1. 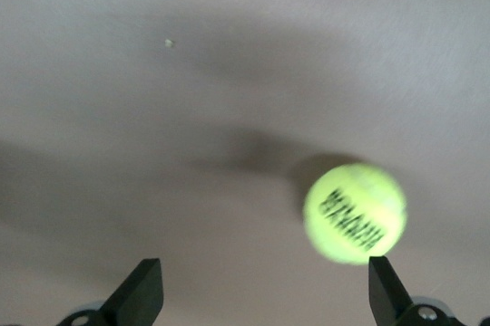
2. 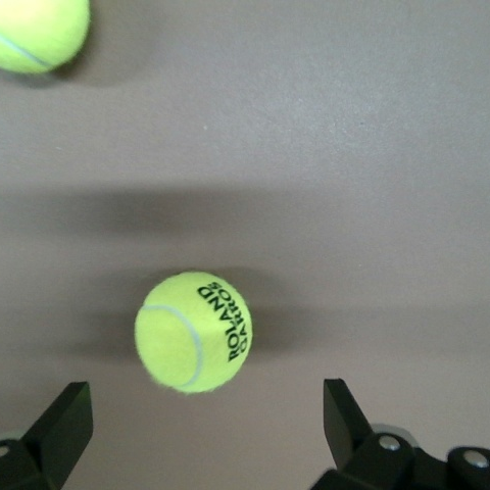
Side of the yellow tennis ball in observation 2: left.
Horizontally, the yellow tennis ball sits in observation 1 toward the right.
